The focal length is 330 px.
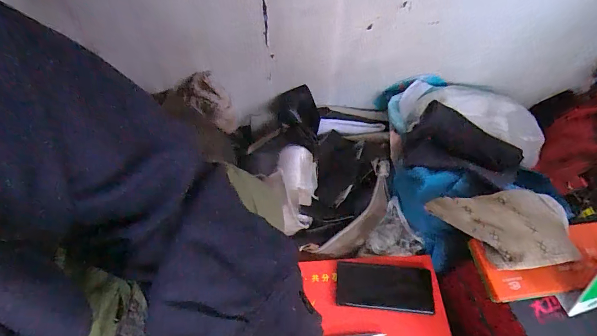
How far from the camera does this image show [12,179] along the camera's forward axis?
0.879ft

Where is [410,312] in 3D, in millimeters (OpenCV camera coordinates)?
(187, 240, 557)

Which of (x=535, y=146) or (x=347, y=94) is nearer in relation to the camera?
(x=535, y=146)

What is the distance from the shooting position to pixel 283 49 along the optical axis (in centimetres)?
65.8

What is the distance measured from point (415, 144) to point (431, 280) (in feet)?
0.81

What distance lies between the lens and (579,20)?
58.3 centimetres

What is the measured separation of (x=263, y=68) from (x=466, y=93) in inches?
16.56

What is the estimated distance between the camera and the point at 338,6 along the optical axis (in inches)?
23.53

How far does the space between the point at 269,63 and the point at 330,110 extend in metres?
0.18

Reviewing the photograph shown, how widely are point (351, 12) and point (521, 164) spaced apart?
41.2 centimetres

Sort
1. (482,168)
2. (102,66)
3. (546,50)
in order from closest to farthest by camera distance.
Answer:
1. (102,66)
2. (482,168)
3. (546,50)

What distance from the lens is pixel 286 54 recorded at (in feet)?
2.19

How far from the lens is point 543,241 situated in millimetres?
454

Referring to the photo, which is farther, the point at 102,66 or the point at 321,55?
the point at 321,55

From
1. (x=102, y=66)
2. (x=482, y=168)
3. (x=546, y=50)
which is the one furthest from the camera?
(x=546, y=50)

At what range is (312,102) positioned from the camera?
2.486ft

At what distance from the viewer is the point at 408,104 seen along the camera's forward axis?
0.68m

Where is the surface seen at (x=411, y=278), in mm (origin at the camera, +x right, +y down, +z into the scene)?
(197, 194, 583)

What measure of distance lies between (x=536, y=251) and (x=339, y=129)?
1.479 ft

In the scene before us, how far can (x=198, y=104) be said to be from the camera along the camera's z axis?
660mm

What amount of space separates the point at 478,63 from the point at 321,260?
53.9cm

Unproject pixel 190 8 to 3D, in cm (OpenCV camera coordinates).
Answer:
(-18.2, -26.9, 56.3)

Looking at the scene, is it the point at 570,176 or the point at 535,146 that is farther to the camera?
the point at 570,176
